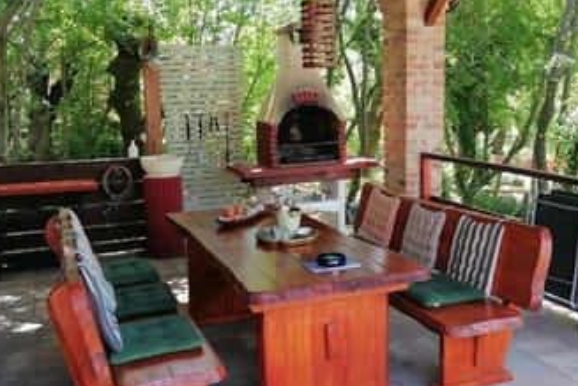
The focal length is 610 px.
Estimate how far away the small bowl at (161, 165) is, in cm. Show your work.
Endpoints: (140, 163), (182, 163)
Physical span ≈ 39.8 cm
Apparent span = 182 − 140 = 42 px
Distance from the camera = focal length × physical span ÷ apparent span = 610 × 39.8 ÷ 42 = 578.0 cm
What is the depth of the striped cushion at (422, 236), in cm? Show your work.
Endpoints: (429, 205), (416, 261)
Physical span ≈ 35.1 cm
Apparent span = √((429 − 416)² + (261 − 205)²) = 57 px
Distance from the camera = focal length × physical span ÷ apparent span = 610 × 35.1 ÷ 57 = 375.6 cm
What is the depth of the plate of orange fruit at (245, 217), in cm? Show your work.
Endpoints: (217, 223), (273, 210)
Physical span ≈ 37.4 cm
Apparent span = √((273 − 217)² + (223 − 210)²) = 57 px
Distance from the camera = focal length × physical span ÷ apparent span = 610 × 37.4 ÷ 57 = 400.2 cm
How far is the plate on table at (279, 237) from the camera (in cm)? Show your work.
Endpoints: (256, 236), (317, 237)
Physical span ≈ 34.2 cm
Apparent span = √((317 − 256)² + (237 − 236)²) = 61 px
Distance from the camera = focal length × physical span ÷ apparent span = 610 × 34.2 ÷ 61 = 342.0 cm
